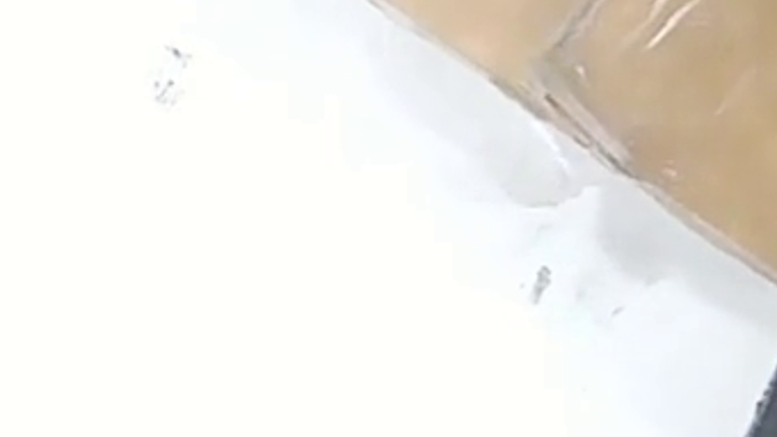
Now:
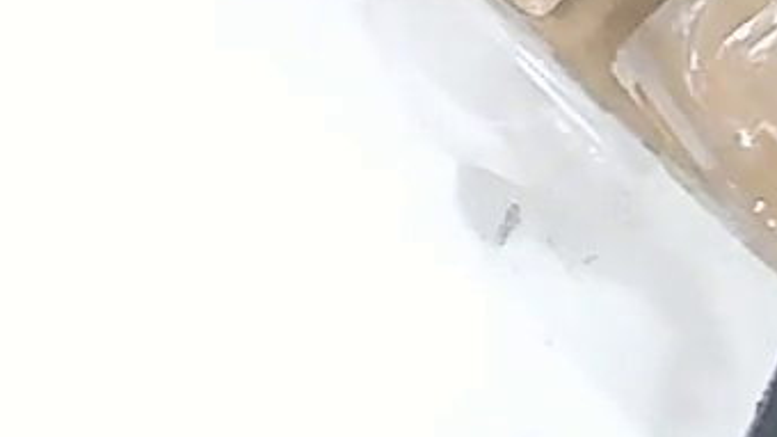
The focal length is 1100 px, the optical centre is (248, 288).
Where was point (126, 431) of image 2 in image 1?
out of view
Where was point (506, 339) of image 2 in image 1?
[547, 389]
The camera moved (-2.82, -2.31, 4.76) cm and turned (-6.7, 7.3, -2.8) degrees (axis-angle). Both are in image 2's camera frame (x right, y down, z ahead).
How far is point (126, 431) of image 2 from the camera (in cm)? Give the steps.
In image 1: out of view, so can't triangulate
Depth by eye ≈ 40.0 cm
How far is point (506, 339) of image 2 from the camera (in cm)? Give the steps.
In image 1: (547, 389)
Lens distortion: small
With the camera's turn undone = (547, 389) rotated by (6.7, -7.3, 2.8) degrees = (398, 270)
Parallax in x = 398 - 506 = -108 px
Pixels from centre = 398 - 248 = 150 px
Depth = (focal length · move right - pixels from centre · move ahead) / parallax = (1100 · (-2.82) - 150 · 4.76) / (-108) = (-3102 - 714) / (-108) = -3816 / (-108) = 35.3 cm
